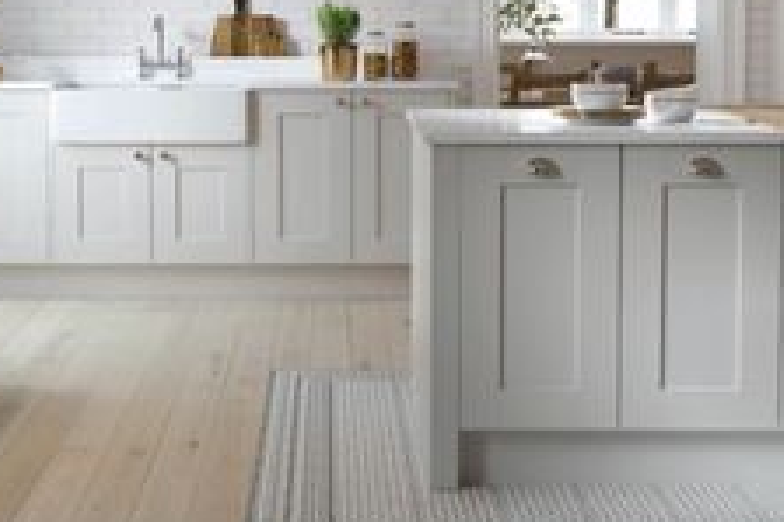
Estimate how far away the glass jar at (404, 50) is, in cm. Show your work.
Endpoints: (405, 21), (404, 80)
True span ≈ 25.3 cm
Apparent span = √((405 − 404)² + (80 − 21)²) = 59 px
Focal length ≈ 1910 px
Distance from the camera = focal length × true span ÷ apparent span = 1910 × 25.3 ÷ 59 = 819.0 cm
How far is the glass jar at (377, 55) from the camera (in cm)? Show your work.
Endpoints: (374, 29), (376, 80)
True span ≈ 21.8 cm
Apparent span = √((376 − 374)² + (80 − 29)²) = 51 px
Distance from the camera = focal length × true span ÷ apparent span = 1910 × 21.8 ÷ 51 = 816.4 cm
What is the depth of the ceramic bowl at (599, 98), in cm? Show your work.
Endpoints: (570, 96), (629, 96)
True span ≈ 15.0 cm
Apparent span = 629 − 570 = 59 px
Distance from the camera = focal length × true span ÷ apparent span = 1910 × 15.0 ÷ 59 = 485.6 cm
